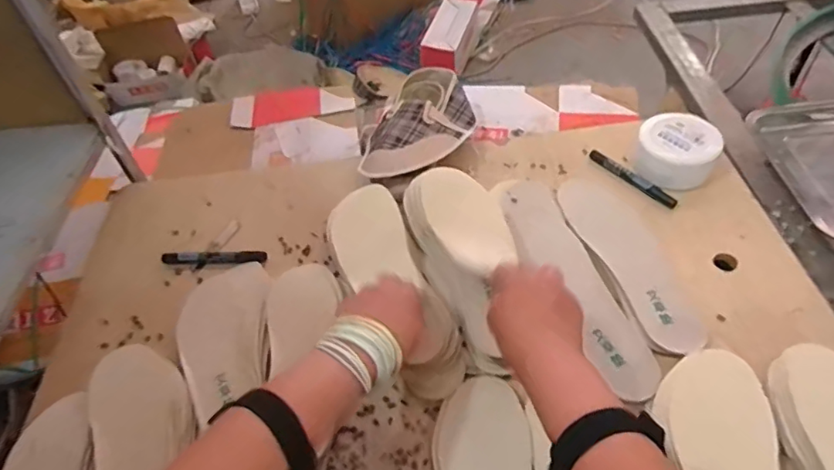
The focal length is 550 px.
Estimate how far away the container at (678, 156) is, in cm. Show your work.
Edge pixels: (635, 151), (723, 151)
Actual span across the line of sight ~ 11.8 cm
Apparent span = 723 - 635 = 88 px
Depth = focal length * actual span / apparent span = 550 * 11.8 / 88 = 73.8 cm
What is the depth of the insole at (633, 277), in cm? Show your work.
Edge pixels: (575, 179), (696, 351)
Actual span across the line of sight ~ 25.2 cm
Apparent span = sqrt((696 - 575)**2 + (351 - 179)**2) = 210 px
Depth = focal length * actual span / apparent span = 550 * 25.2 / 210 = 66.0 cm
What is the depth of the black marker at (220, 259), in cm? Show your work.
Edge pixels: (161, 260), (267, 257)
Actual span across the line of sight ~ 13.9 cm
Apparent span = sqrt((267 - 161)**2 + (260 - 257)**2) = 106 px
Depth = focal length * actual span / apparent span = 550 * 13.9 / 106 = 72.1 cm
